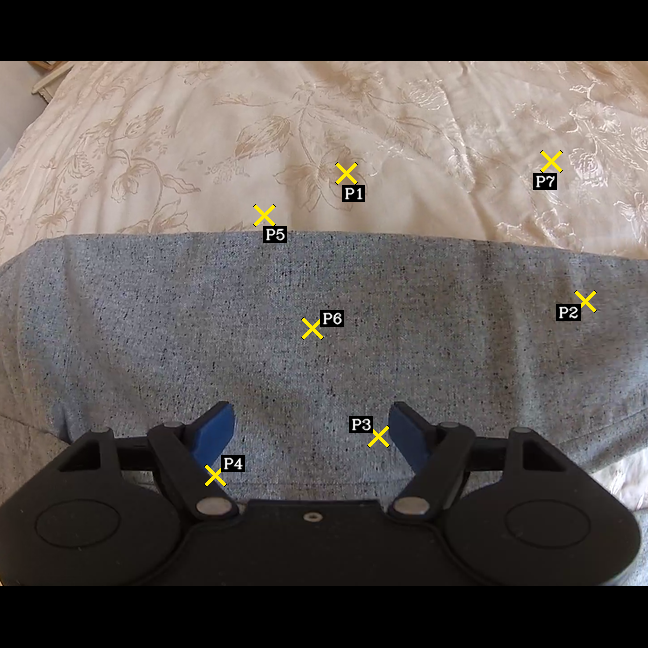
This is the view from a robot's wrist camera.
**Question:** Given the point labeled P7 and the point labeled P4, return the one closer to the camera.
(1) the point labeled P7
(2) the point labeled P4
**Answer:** (2) the point labeled P4

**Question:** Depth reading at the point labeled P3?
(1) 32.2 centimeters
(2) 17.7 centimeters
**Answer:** (2) 17.7 centimeters

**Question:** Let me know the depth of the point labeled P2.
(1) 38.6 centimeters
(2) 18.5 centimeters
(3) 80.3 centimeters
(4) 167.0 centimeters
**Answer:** (2) 18.5 centimeters

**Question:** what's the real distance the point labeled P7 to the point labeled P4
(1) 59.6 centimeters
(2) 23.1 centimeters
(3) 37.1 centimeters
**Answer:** (3) 37.1 centimeters

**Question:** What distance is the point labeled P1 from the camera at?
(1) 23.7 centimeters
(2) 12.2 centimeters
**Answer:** (1) 23.7 centimeters

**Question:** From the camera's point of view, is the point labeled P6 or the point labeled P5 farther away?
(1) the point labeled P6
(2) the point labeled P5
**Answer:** (2) the point labeled P5

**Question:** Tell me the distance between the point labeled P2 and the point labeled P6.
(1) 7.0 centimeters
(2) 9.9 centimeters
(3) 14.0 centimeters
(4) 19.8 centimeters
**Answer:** (4) 19.8 centimeters

